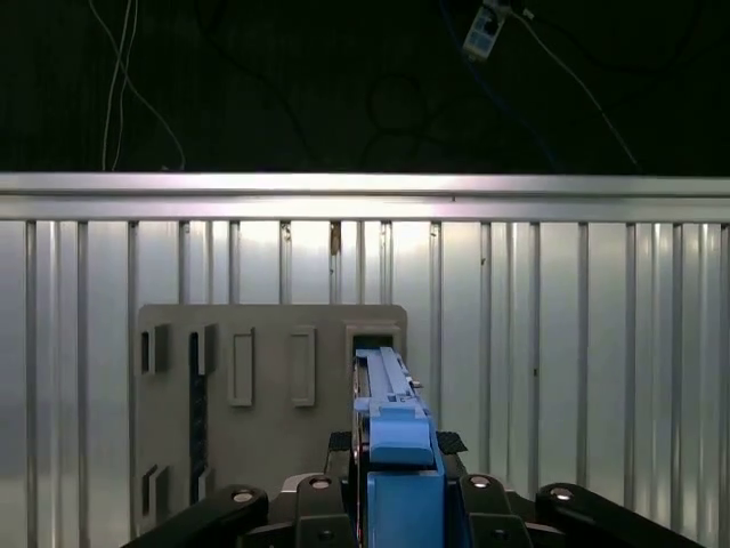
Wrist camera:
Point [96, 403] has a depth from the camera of 35.3 centimetres.
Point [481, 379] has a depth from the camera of 36.2 centimetres.
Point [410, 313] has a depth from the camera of 36.0 centimetres.
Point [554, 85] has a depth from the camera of 118.6 centimetres.
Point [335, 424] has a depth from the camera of 34.8 centimetres.
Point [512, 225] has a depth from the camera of 36.2 centimetres.
